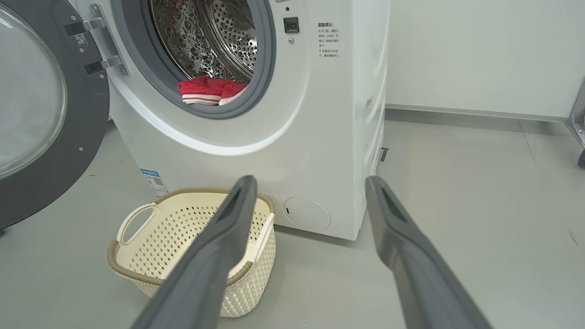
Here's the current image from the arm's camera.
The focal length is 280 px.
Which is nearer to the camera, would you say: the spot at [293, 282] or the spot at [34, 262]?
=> The spot at [293, 282]
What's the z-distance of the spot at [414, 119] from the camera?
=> ~111.9 cm
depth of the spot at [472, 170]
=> ~82.2 cm
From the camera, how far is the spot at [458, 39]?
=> ~84.5 cm
